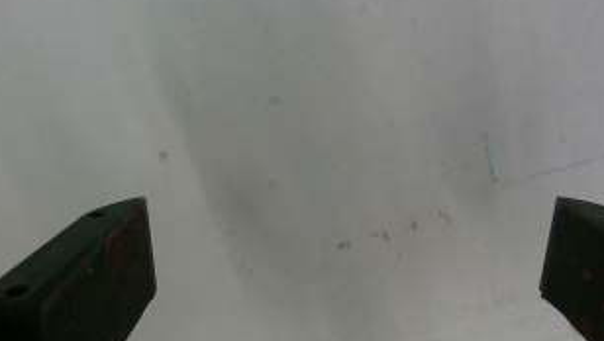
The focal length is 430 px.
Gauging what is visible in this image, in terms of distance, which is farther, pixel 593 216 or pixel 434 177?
pixel 434 177

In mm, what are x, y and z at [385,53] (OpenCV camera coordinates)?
(22, -30, 111)

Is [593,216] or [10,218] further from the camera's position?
[10,218]

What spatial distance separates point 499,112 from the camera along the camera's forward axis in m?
0.11

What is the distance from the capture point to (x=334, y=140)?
0.388ft

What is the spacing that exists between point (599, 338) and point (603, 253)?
0.02 metres

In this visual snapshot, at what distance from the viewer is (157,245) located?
13.1cm

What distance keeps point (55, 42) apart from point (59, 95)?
0.01 metres

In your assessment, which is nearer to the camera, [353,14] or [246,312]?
[353,14]

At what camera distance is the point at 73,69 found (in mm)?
118

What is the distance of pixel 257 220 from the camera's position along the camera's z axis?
12.6 centimetres

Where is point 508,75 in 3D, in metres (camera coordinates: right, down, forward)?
(0.054, -0.025, 0.111)

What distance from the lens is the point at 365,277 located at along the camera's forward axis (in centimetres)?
12.9

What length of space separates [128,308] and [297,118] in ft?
0.21

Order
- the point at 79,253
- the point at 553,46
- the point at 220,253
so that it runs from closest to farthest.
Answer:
the point at 79,253, the point at 553,46, the point at 220,253

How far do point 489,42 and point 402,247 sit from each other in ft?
0.20

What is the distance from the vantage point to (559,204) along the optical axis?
8.5cm

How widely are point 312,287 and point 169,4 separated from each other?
9.0 centimetres

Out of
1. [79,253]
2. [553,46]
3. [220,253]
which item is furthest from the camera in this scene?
[220,253]

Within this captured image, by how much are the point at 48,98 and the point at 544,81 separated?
0.14 metres

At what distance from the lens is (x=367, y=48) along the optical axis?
0.11 metres

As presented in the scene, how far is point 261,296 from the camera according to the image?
0.13 m

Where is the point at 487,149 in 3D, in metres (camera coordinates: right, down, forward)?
(0.051, -0.006, 0.116)
